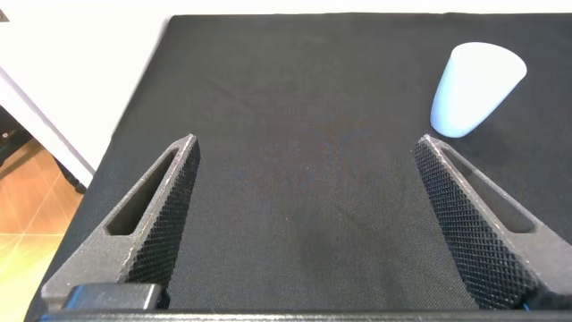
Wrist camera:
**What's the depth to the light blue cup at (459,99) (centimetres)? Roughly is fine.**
33 centimetres.

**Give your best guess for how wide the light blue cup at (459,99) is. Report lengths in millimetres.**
74 millimetres.

